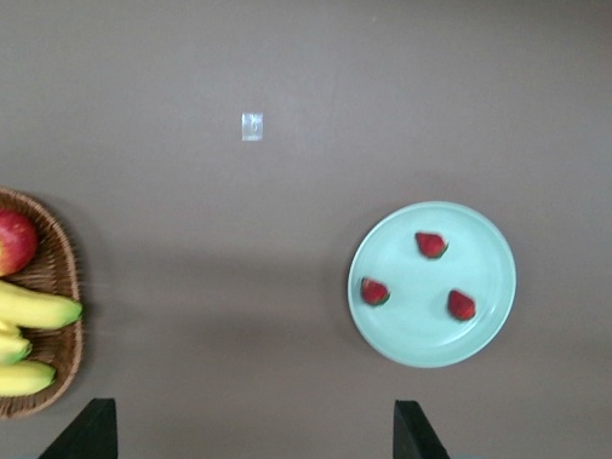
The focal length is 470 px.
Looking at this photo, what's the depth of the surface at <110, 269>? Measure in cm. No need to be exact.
55

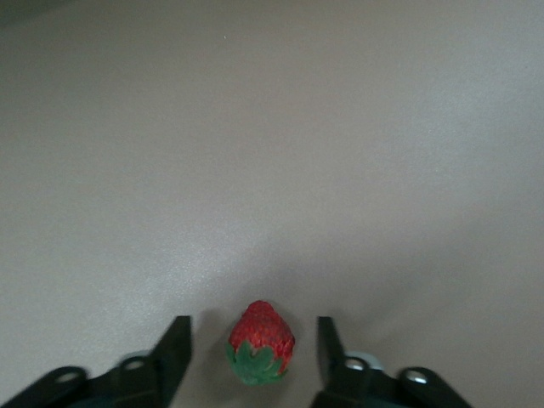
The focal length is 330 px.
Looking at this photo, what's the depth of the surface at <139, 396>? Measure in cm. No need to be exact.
9

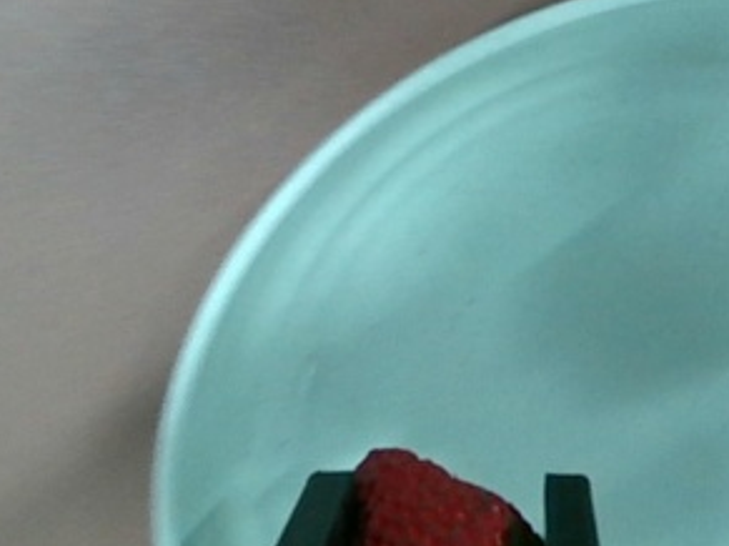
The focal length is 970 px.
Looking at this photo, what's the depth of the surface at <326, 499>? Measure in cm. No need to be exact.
16

